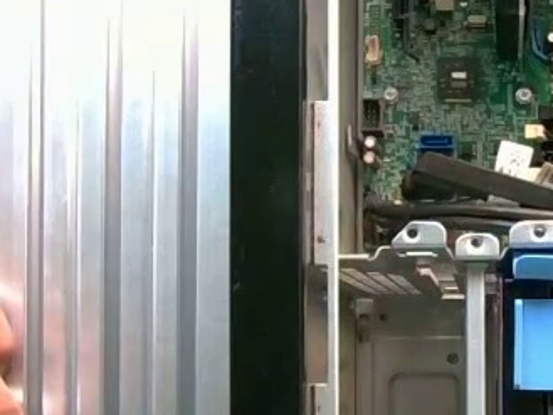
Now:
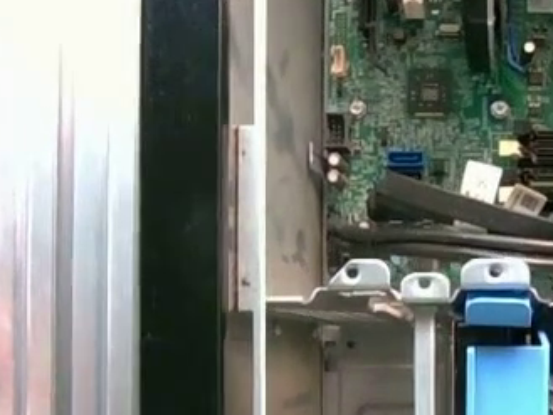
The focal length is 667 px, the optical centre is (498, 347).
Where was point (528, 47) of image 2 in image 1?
[552, 37]
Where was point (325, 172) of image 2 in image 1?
[361, 154]
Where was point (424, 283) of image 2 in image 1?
[476, 242]
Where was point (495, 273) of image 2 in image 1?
[539, 232]
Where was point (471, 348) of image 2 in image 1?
[518, 300]
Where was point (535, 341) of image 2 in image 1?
out of view
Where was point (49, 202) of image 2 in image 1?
[98, 183]
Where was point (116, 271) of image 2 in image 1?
[161, 248]
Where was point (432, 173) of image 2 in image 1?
[461, 156]
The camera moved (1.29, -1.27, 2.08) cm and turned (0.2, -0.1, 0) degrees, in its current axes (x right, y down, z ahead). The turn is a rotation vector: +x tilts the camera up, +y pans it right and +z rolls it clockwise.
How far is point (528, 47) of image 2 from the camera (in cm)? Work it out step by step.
Match in image 1: (552, 37)
Lens distortion: small
Without the rotation = (552, 37) rotated by (-0.2, 0.1, 0) degrees = (553, 40)
Disparity in x = 553 - 528 = 25 px
Pixels from centre = 553 - 498 = 55 px
Depth = (focal length * move right - pixels from centre * move ahead) / disparity = (667 * 1.29 - 55 * 2.08) / 25 = (860.43 - 114.4) / 25 = 746.03 / 25 = 29.8 cm
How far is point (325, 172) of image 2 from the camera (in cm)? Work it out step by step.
Match in image 1: (361, 154)
Lens distortion: small
Without the rotation = (361, 154) rotated by (-0.2, 0.1, 0) degrees = (362, 157)
Disparity in x = 362 - 325 = 37 px
Pixels from centre = 362 - 498 = -136 px
Depth = (focal length * move right - pixels from centre * move ahead) / disparity = (667 * 1.29 - (-136) * 2.08) / 37 = (860.43 - (-282.88)) / 37 = 1143.31 / 37 = 30.9 cm
